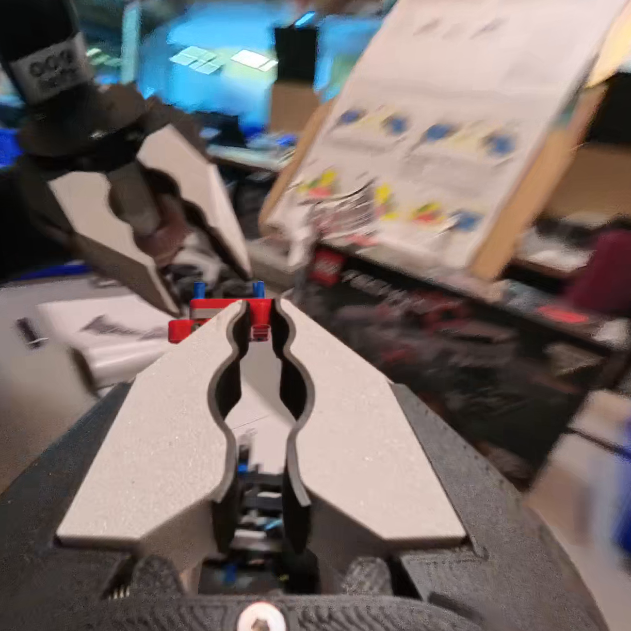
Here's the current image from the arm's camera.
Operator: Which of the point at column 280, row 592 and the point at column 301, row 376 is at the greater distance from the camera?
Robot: the point at column 280, row 592
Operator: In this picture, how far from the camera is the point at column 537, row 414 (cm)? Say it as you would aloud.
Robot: thirty-five centimetres
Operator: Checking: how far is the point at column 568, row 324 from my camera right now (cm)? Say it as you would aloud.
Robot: thirty-four centimetres
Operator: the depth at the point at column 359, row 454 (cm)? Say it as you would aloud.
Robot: eight centimetres
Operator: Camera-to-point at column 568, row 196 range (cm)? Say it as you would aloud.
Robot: one hundred sixty centimetres
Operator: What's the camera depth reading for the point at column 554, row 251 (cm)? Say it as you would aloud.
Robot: one hundred seventy-three centimetres
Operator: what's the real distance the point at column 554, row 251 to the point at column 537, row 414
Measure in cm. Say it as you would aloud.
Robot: one hundred fifty-eight centimetres
